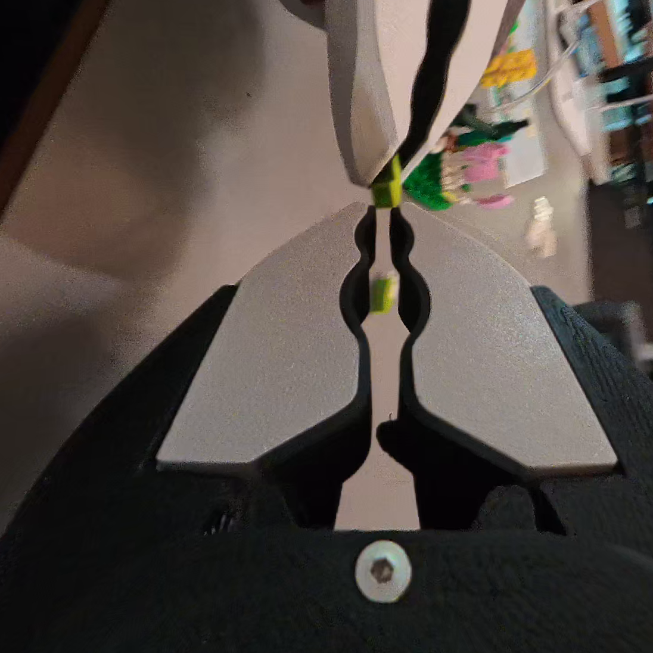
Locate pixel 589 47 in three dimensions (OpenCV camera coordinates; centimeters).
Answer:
(47.3, -50.1, 72.7)

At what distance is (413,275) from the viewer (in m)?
0.097

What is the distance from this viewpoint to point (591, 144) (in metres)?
0.660

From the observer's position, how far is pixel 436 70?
128 millimetres

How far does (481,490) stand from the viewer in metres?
0.072

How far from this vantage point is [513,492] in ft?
0.206

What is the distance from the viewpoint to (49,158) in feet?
0.404

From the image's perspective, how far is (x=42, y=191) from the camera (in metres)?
0.123

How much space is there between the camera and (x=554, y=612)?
50 millimetres

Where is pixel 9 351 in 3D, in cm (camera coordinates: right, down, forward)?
(-7.0, 0.3, 12.1)

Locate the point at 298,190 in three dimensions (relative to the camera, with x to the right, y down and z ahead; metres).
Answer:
(-0.010, -0.056, 0.188)

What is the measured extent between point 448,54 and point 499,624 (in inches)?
5.21

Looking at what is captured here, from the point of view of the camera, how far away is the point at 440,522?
24.2 centimetres
